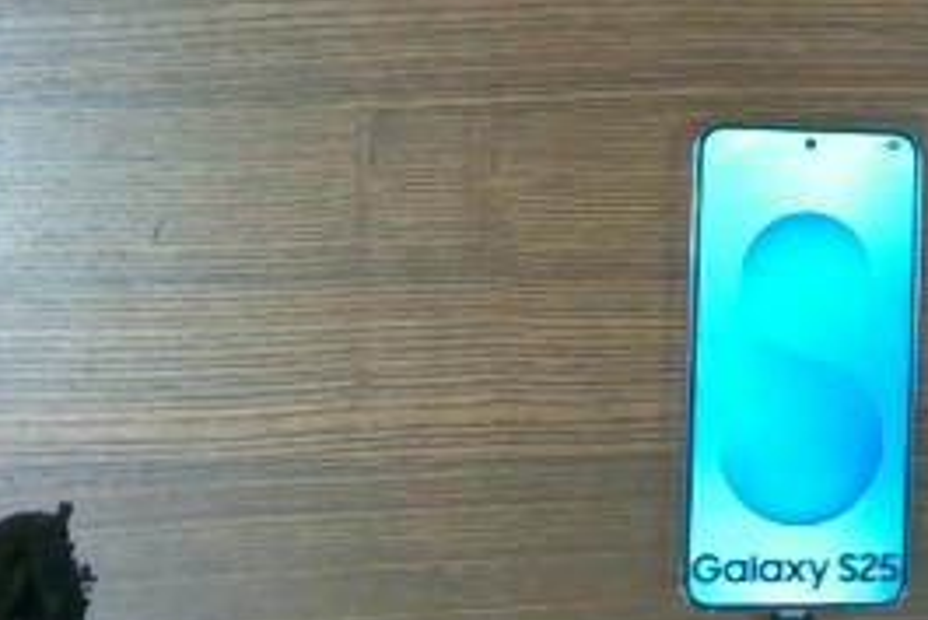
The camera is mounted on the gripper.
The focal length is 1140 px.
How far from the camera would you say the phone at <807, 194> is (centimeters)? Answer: 34.7 cm.
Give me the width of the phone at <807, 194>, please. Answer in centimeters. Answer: Roughly 7.0 cm.
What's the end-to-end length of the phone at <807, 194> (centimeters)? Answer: around 14.5 cm
